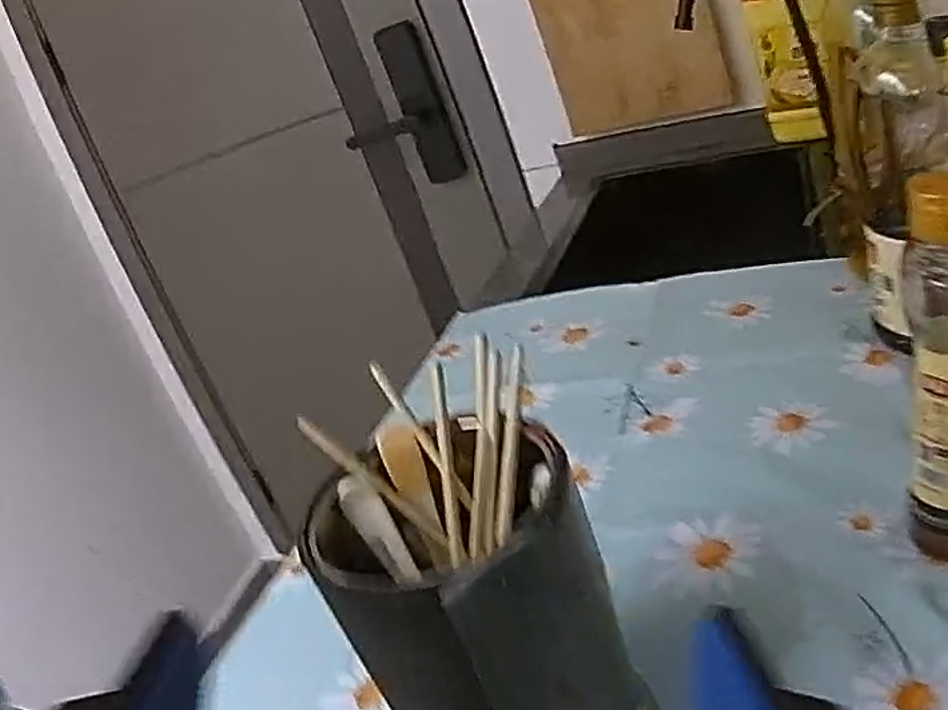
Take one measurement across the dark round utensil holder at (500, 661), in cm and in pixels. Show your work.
Real size ≈ 9.7 cm
Edge pixels: (374, 679), (608, 598)
Apparent size = √((608 - 374)² + (679 - 598)²) = 248 px
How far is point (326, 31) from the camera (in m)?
1.256
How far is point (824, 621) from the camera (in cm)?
37.6
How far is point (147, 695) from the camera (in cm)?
9.6
